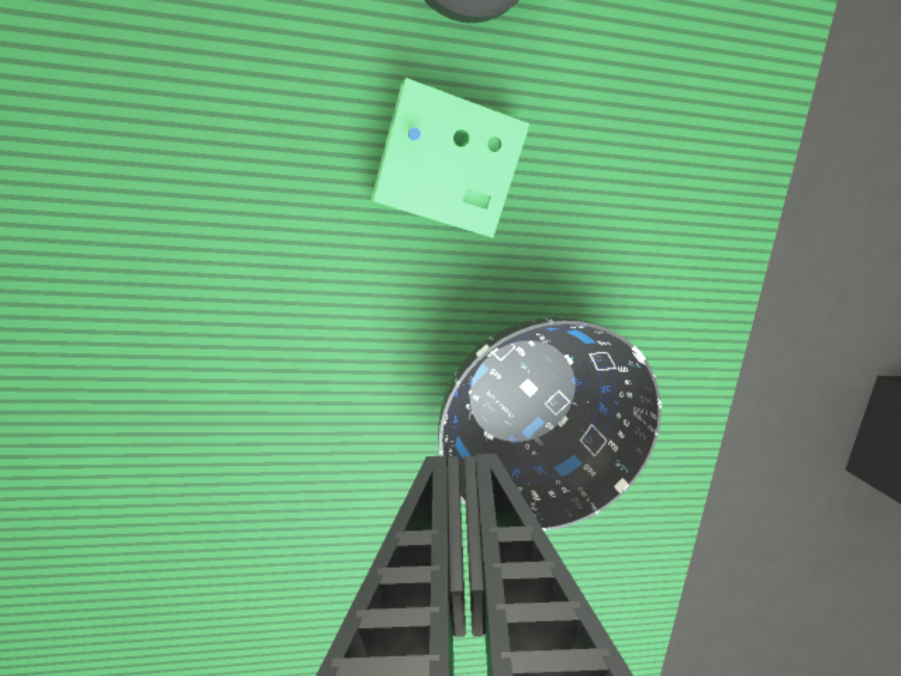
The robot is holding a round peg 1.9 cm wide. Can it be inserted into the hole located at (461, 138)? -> no
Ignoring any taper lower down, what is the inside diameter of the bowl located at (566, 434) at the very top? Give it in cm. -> 15.7
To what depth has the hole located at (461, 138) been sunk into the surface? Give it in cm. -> 1.7
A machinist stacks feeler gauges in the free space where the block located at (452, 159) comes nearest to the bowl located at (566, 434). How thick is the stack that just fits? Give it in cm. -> 6.1
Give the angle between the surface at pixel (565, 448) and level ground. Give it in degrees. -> 53
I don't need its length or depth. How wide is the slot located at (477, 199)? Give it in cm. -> 0.9
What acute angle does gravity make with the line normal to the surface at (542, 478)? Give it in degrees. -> 59
